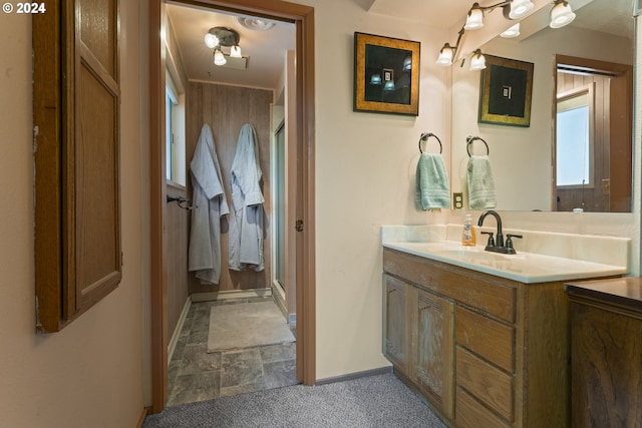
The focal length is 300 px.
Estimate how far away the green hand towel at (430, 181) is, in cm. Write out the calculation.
Edge pixels: (430, 152), (434, 209)
True size ≈ 36.4 cm
Size in pixels = √((434 - 430)² + (209 - 152)²) = 57 px
Depth = focal length · true size / size in pixels = 300 · 36.4 / 57 = 191.6 cm
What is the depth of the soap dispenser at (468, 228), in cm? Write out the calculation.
Edge pixels: (469, 214), (469, 246)
True size ≈ 19.5 cm
Size in pixels = 246 - 214 = 32 px
Depth = focal length · true size / size in pixels = 300 · 19.5 / 32 = 182.8 cm
